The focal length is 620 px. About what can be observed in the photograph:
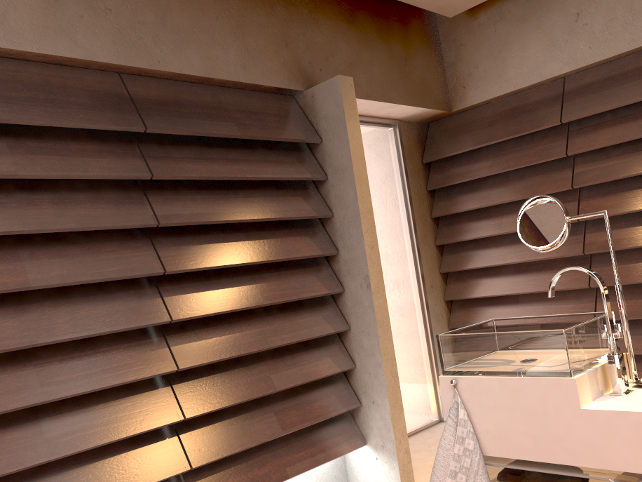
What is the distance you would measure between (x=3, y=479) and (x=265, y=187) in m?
1.59

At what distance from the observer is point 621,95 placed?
3.36m

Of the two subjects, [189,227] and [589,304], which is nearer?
[189,227]

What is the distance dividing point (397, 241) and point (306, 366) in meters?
1.39

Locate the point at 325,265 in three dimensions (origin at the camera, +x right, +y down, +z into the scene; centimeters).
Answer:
(2, 12, 313)

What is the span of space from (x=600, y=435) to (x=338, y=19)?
265 cm

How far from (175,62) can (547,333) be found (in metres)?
1.89

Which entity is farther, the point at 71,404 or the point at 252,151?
the point at 252,151

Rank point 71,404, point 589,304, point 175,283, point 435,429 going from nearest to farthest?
point 71,404 → point 175,283 → point 589,304 → point 435,429

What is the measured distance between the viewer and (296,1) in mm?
3267

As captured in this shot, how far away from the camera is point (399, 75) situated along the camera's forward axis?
381cm

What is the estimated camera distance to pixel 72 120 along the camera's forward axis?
2.24 m

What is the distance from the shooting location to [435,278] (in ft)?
13.8

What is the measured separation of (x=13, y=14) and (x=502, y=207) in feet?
9.56

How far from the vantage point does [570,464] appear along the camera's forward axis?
163cm

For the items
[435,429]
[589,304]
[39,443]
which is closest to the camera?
[39,443]

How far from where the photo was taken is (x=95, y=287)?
230cm

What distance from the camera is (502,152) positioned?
3909 millimetres

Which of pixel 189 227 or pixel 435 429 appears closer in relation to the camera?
pixel 189 227

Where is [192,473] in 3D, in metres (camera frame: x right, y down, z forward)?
(-0.51, 0.92, 2.46)

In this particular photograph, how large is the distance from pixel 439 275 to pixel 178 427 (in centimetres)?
231

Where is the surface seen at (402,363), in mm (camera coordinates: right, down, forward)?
(508, 759, 3873)

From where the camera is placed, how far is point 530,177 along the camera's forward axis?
149 inches
